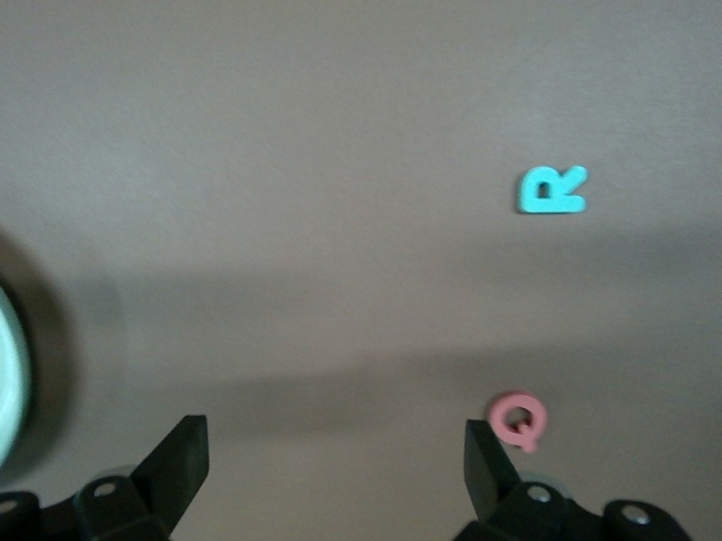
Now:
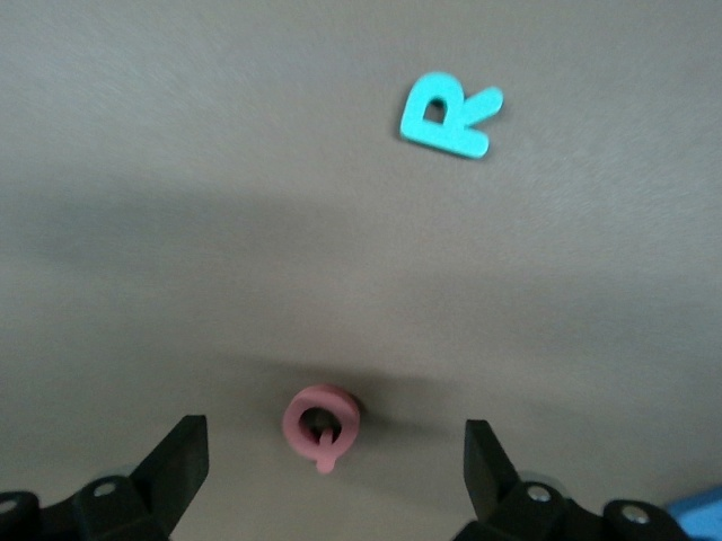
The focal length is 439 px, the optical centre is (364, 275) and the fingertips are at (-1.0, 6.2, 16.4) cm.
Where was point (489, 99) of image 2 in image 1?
[577, 173]
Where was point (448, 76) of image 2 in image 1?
[547, 167]
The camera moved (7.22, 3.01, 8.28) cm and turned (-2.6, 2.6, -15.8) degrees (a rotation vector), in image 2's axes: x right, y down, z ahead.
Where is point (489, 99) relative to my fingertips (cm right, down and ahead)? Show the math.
Match in image 1: (577, 173)
Lens distortion: small
Without the rotation = (577, 173) rotated by (2.6, -2.6, 15.8) degrees = (577, 213)
Disparity in y = 213 − 99 = 114 px
Pixels from centre = 213 − 275 = -62 px
Depth = (focal length × move down − pixels from centre × move ahead) / disparity = (439 × 3.01 − (-62) × 8.28) / 114 = (1321.39 − (-513.36)) / 114 = 1834.75 / 114 = 16.1 cm
Right of the camera = (x − centre x) × depth / focal length = (489 − 364) × 16.1 / 439 = 4.6 cm
Down from the camera = (y − centre y) × depth / focal length = (99 − 275) × 16.1 / 439 = -6.5 cm
From the fingertips = (right, down, depth) − fingertips = (4.6, -6.5, 16.1) − (-1.0, 6.2, 16.4) = (5.6, -12.7, -0.3) cm
Between the fingers? no
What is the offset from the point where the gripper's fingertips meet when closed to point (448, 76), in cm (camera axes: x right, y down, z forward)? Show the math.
Match in image 1: (547, 167)
Lens distortion: small
Without the rotation = (547, 167) rotated by (2.6, -2.6, 15.8) degrees = (551, 199)
Disparity in y = 199 − 76 = 123 px
Pixels from centre = 199 − 275 = -76 px
Depth = (focal length × move down − pixels from centre × move ahead) / disparity = (439 × 3.01 − (-76) × 8.28) / 123 = (1321.39 − (-629.28)) / 123 = 1950.67 / 123 = 15.9 cm
Right of the camera = (x − centre x) × depth / focal length = (448 − 364) × 15.9 / 439 = 3.0 cm
Down from the camera = (y − centre y) × depth / focal length = (76 − 275) × 15.9 / 439 = -7.2 cm
From the fingertips = (right, down, depth) − fingertips = (3.0, -7.2, 15.9) − (-1.0, 6.2, 16.4) = (4.0, -13.4, -0.5) cm
Between the fingers? no
